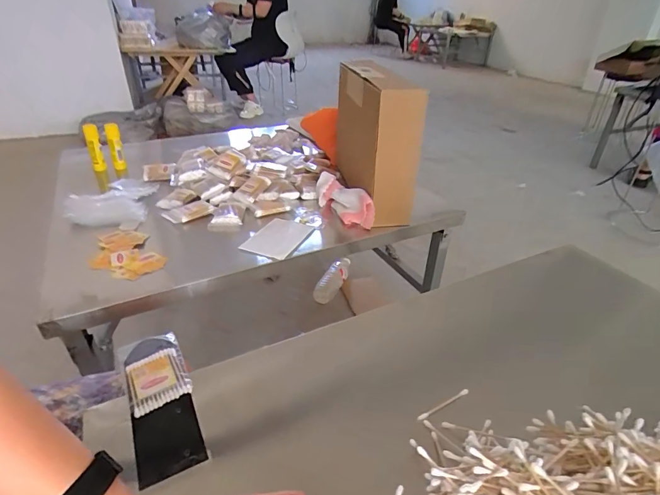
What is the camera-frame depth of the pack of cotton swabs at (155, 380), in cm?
45.3
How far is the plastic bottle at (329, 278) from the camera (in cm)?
133.7
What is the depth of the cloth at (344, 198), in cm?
80.2
